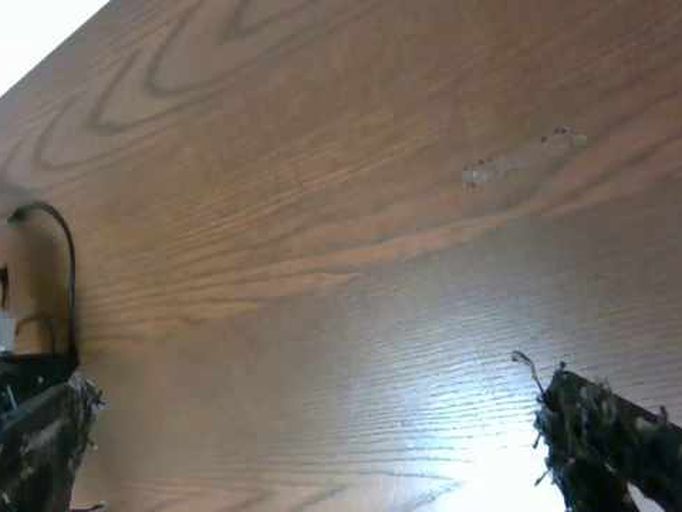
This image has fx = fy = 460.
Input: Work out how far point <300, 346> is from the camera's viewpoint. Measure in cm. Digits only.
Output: 41.8
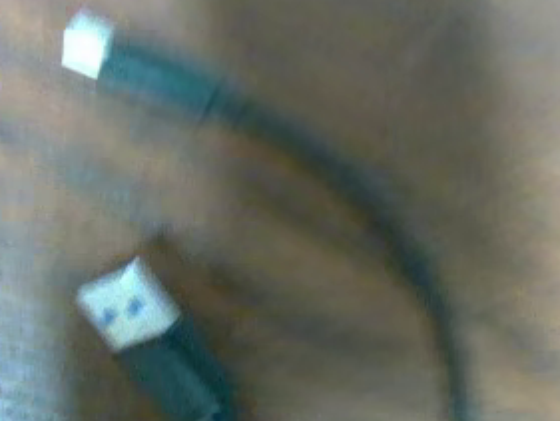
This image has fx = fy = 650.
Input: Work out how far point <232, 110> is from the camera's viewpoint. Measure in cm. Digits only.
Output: 13.6
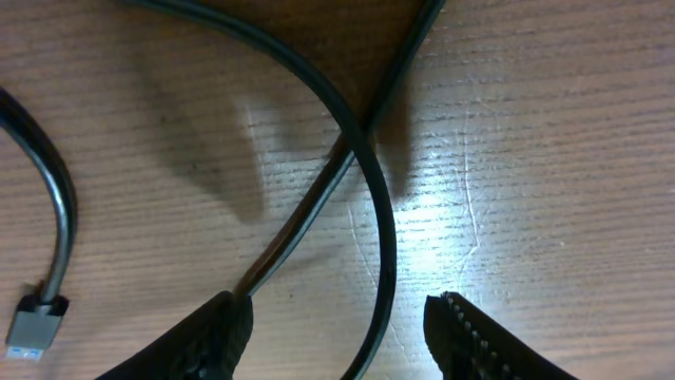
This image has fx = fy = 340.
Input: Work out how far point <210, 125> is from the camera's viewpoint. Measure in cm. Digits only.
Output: 9.3
